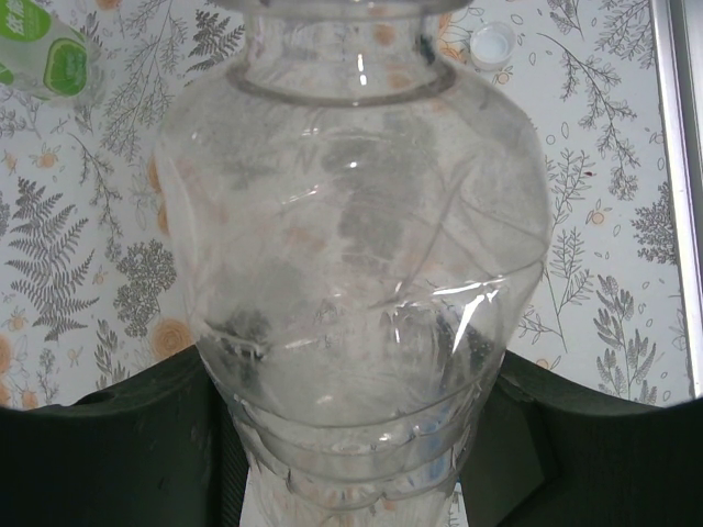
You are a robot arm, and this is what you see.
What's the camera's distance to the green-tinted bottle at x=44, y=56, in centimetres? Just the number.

32.4

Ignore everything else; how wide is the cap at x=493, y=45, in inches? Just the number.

1.2

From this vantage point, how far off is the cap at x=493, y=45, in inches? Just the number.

12.0

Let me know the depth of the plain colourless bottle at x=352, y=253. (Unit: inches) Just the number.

13.1

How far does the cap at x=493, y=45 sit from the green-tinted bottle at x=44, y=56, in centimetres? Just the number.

33.5

